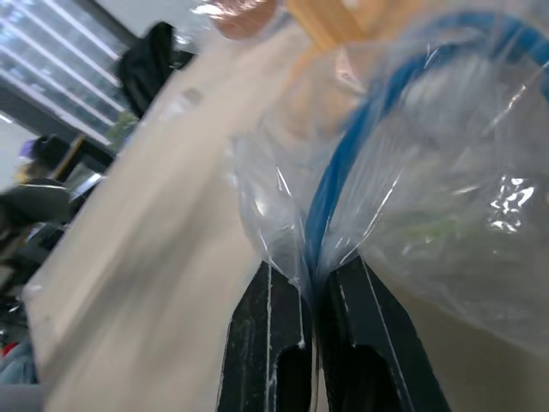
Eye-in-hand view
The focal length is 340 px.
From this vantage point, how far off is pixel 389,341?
The range from the camera to pixel 389,341 is 6.0 centimetres.

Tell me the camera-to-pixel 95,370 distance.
The range from the camera to pixel 95,370 is 25.7 centimetres.

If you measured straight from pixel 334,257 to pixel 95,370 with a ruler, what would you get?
The straight-line distance between pixel 334,257 and pixel 95,370 is 26.1 centimetres.

